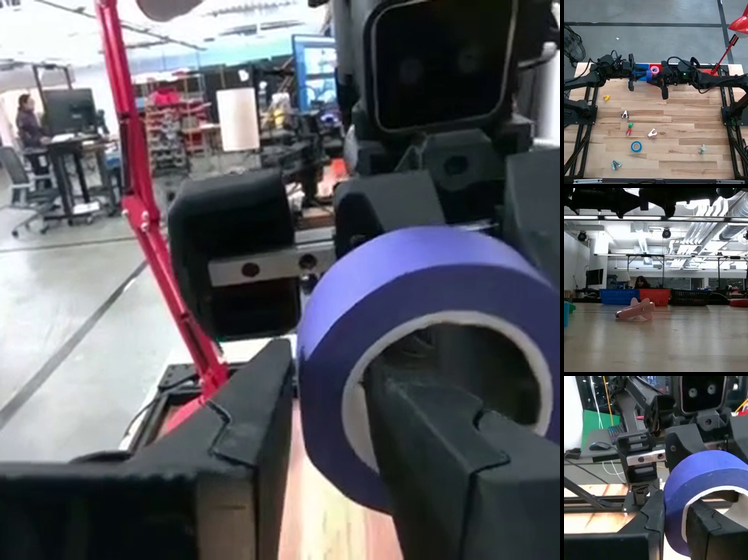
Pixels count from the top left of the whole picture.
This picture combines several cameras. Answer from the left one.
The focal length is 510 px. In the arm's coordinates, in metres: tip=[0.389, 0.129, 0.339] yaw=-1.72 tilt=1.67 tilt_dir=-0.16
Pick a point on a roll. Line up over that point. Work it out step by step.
Roll: at (452, 295)
Spot straight below the gripper: (330, 372)
Offset right in the image ≈ 0.024 m
Offset up in the image ≈ -0.012 m (measured in the arm's xy plane; from this camera angle, the point appears above the landing spot)
Image right, in the arm's axes = (cos(yaw), sin(yaw)) = (cos(-1.72), sin(-1.72)) = (-0.149, -0.989)
Image up, in the arm's axes = (-sin(yaw), cos(yaw)) = (0.989, -0.149)
Move = offset right × image right + offset up × image up = 0.024 × (-0.149, -0.989) + (-0.012) × (0.989, -0.149) = (-0.015, -0.022) m
Target = tip + move = (0.389, 0.129) + (-0.015, -0.022) = (0.374, 0.107) m
Distance to move = √((-0.015)² + (-0.022)²) = 0.027 m
Already lined up (within 0.02 m)? 0.027 ≥ 0.02, so no
